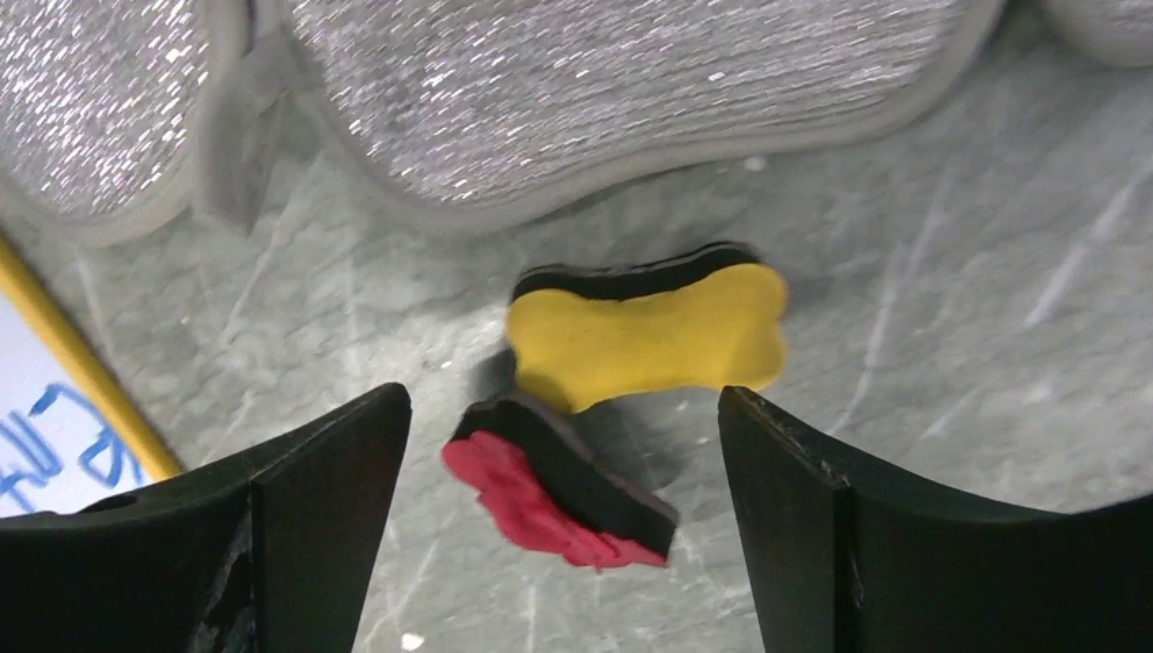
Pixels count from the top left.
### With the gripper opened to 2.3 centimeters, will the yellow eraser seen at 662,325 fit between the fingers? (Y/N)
N

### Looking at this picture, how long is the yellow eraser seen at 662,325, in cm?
around 7 centimeters

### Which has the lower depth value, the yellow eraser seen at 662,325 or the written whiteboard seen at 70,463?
the yellow eraser

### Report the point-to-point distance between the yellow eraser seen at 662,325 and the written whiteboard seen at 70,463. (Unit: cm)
around 20 centimeters

